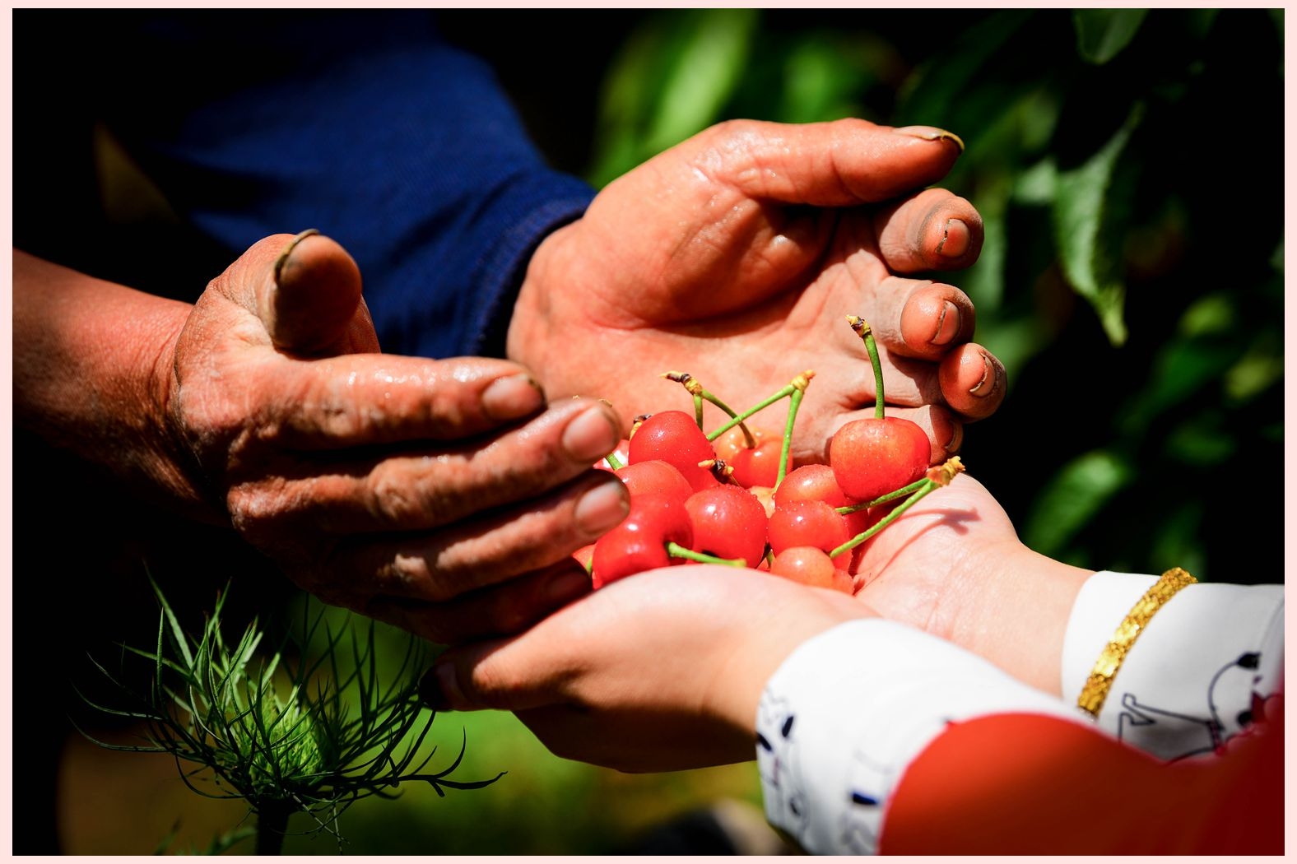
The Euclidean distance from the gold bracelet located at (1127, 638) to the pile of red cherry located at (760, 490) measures 115 mm.
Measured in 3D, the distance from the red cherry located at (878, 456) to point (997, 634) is 56 mm.
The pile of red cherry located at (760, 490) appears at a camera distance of 417 mm.
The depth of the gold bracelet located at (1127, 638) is 335 mm.
